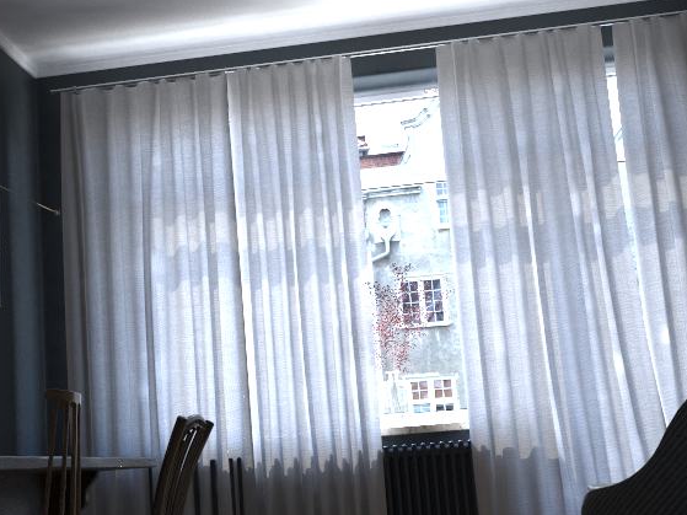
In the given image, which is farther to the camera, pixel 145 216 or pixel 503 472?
pixel 145 216

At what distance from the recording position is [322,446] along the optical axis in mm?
5367

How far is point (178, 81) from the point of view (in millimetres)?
5839

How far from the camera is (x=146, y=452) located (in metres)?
5.52

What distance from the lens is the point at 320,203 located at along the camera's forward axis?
5.58 m

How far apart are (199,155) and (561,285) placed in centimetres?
200

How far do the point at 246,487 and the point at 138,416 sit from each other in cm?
67

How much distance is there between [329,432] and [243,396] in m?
0.47

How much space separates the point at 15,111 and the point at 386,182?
203 cm

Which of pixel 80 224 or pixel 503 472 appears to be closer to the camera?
pixel 503 472

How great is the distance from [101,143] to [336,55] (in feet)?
4.38

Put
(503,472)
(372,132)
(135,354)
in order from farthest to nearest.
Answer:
(372,132)
(135,354)
(503,472)

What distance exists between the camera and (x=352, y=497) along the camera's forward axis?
5320 millimetres

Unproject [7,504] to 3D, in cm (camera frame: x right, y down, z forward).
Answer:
(-88, 65, 282)

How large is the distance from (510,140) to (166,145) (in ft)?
5.88

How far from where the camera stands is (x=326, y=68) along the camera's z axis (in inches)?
227

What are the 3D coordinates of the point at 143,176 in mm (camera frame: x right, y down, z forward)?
(-1062, -429, 5750)

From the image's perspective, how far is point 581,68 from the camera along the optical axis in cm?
557

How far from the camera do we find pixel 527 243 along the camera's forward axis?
5.42 meters

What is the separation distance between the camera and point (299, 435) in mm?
5384

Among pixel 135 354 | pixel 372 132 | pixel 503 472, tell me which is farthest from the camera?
pixel 372 132

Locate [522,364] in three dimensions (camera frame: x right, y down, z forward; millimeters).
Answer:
(877, 525, 5360)
